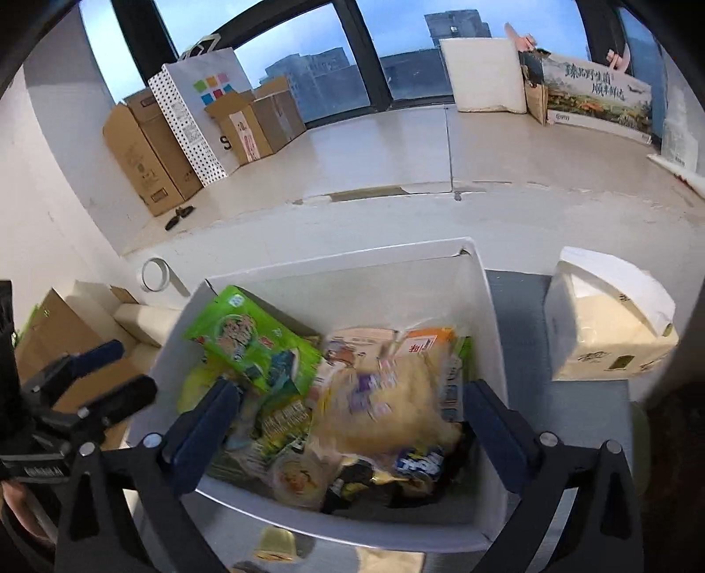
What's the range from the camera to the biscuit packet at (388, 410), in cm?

It's about 18.0 centimeters away.

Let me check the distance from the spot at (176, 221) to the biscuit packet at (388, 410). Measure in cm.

It's about 58.2 centimeters.

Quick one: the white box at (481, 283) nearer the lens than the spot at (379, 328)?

Yes.

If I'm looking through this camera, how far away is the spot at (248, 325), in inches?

I'd estimate 9.9 inches.

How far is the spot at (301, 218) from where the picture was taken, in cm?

Around 33.5 centimeters.

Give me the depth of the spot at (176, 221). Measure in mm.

It's about 497 millimeters away.

